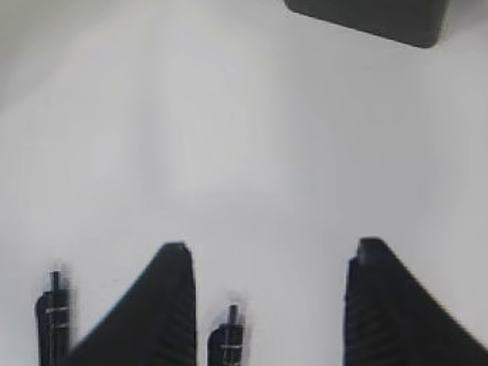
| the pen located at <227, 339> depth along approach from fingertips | 15 centimeters |
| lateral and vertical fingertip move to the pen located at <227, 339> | 2 centimeters left; 15 centimeters down |
